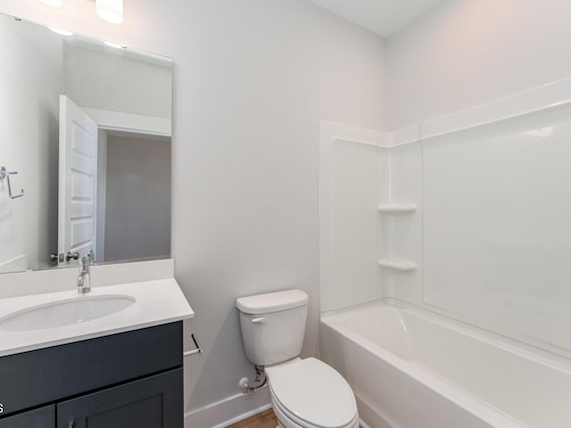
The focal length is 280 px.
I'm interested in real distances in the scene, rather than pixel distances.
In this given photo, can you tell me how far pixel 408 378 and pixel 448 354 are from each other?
25.7 inches

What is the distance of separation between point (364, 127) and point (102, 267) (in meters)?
1.94

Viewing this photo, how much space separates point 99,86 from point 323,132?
1.30 m

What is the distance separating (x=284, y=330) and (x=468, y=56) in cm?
203

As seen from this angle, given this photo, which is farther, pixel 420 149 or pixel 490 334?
pixel 420 149

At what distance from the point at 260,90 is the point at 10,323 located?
5.23 ft

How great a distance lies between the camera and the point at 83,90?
4.37ft

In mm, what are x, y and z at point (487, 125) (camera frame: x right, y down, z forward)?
(1200, -524, 1635)

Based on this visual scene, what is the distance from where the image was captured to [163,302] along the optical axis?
1.14 meters

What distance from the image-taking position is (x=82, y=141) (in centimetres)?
134

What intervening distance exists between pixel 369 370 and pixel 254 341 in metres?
0.66

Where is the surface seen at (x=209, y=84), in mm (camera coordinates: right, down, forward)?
(-427, -729, 1584)

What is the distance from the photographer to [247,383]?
5.54ft

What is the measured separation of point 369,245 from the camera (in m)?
2.17

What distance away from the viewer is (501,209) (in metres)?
1.58

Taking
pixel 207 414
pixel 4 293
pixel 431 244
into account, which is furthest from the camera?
pixel 431 244

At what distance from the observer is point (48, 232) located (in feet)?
4.14

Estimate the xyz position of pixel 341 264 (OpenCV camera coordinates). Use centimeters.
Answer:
(41, 37, 204)

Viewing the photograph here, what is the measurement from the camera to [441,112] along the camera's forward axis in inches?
74.9

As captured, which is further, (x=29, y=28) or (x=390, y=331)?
(x=390, y=331)

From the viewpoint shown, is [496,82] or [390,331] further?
[390,331]

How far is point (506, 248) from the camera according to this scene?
1558 millimetres

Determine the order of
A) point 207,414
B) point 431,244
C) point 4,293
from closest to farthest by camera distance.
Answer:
point 4,293 < point 207,414 < point 431,244
